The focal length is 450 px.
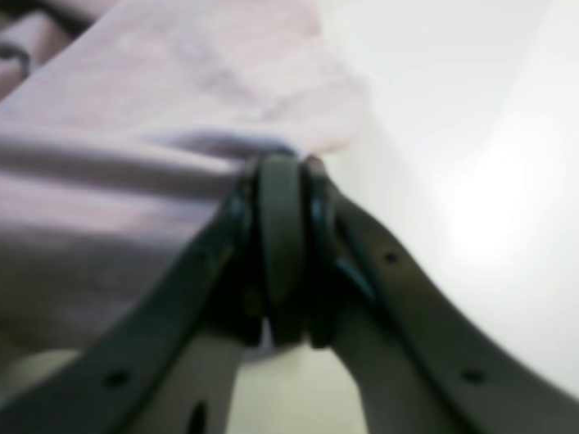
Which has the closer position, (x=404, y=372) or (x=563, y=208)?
(x=404, y=372)

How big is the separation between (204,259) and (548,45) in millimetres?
309

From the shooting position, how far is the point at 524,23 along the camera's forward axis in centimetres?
29.7

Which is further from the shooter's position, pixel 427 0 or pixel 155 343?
pixel 427 0

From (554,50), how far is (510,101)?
2.18 inches

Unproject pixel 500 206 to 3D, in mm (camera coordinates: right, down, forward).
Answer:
(125, -6, 263)

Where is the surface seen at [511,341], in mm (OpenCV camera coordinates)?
(124, 70, 246)

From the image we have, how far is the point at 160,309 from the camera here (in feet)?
0.234

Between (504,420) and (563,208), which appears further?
(563,208)

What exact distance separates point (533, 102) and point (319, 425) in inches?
9.22

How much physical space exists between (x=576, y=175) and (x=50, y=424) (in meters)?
0.311

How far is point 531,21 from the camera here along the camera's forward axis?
0.298m

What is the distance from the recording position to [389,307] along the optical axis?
0.071m

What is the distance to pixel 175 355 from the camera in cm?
6.2

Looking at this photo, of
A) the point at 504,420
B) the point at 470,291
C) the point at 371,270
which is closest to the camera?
the point at 504,420

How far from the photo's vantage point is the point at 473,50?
285 millimetres

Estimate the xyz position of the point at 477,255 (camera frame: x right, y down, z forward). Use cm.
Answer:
(10.7, 2.2, 25.4)

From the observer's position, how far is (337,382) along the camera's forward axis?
0.226m

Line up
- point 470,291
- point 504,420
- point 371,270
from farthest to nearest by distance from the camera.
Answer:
point 470,291, point 371,270, point 504,420

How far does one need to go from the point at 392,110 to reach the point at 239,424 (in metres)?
0.190

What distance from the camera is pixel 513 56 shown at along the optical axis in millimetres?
289

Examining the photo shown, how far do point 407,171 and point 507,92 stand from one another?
9.0cm

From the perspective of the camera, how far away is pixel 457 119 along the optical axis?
0.271 metres
